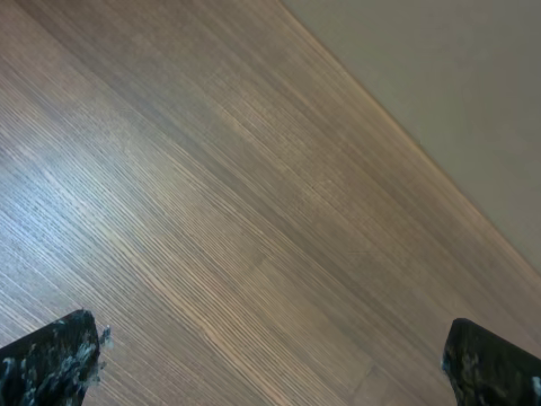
please estimate depth for point x=228, y=177
Answer in centimetres. A rough figure will do. Just the number.
39

Does the camera see point x=247, y=247 from a shorter distance than point x=395, y=131? Reply YES or NO.
YES.

From where this photo was taken, how far away is point x=220, y=374 (centimetres)? A rough figure will do. Just the number.
33

What is the distance between the camera and point x=495, y=69 (centimetres)? A rough figure will do. Just the number.
39

Does point x=24, y=173 lie beyond 10 centimetres of the camera? Reply YES or NO.
YES.

